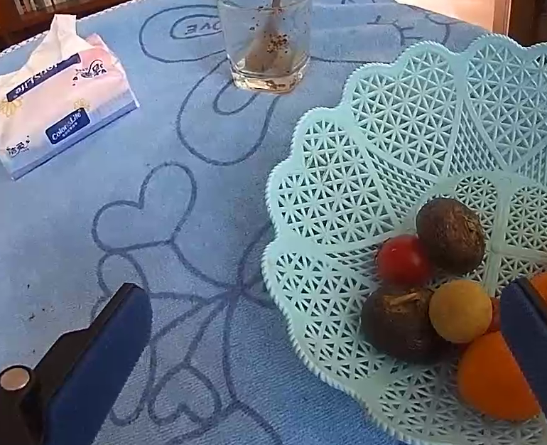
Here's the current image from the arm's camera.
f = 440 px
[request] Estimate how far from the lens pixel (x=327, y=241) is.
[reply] I'd say 21.0 centimetres.
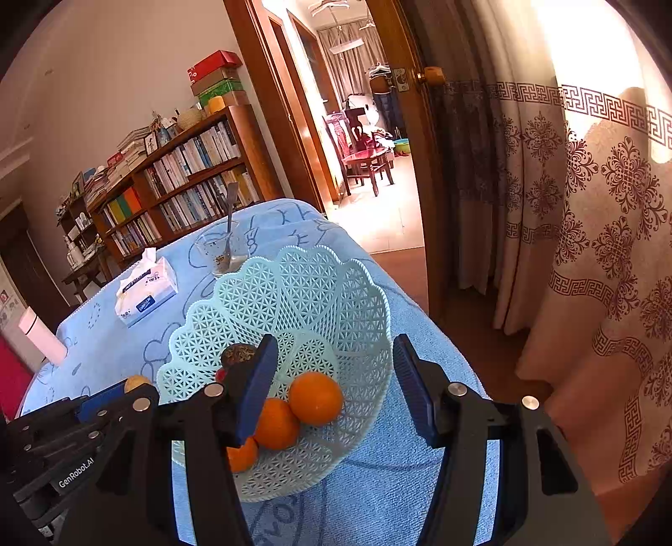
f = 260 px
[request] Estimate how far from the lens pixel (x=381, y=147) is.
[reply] I'd say 279.0 centimetres.
